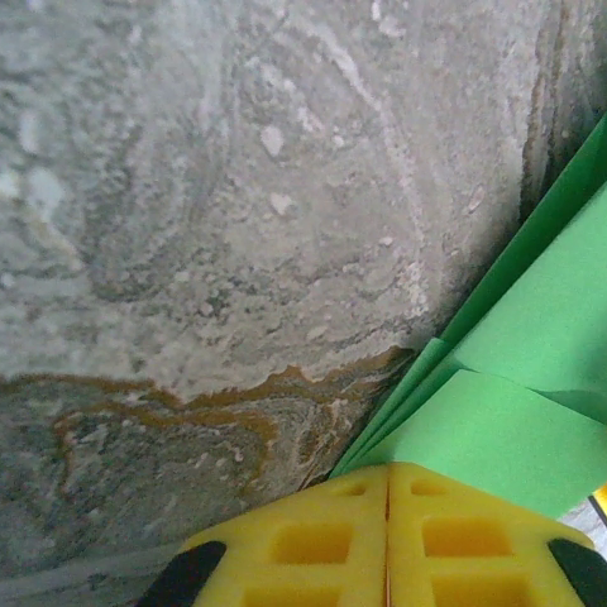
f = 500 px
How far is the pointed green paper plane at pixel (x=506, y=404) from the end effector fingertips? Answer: I'd put it at 0.032 metres.
